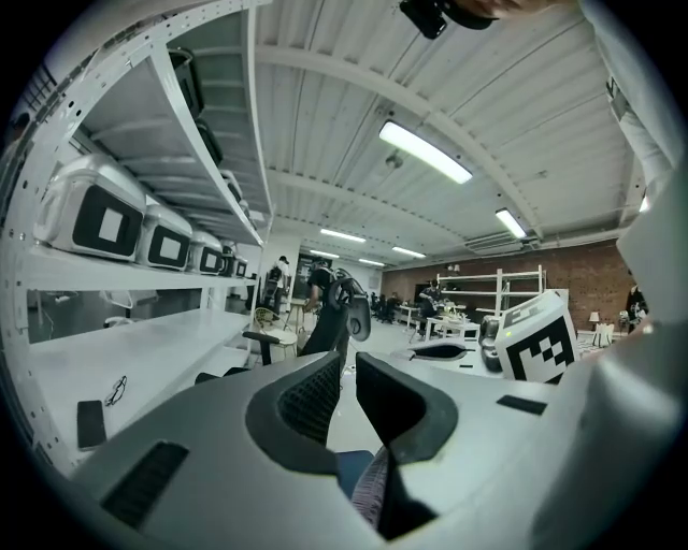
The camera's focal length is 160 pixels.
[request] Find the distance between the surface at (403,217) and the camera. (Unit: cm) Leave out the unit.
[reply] 324.2
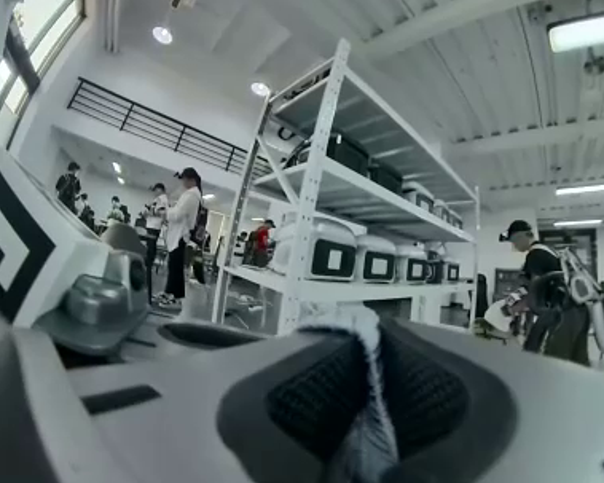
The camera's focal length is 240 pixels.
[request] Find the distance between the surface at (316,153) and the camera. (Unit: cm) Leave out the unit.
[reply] 74.2
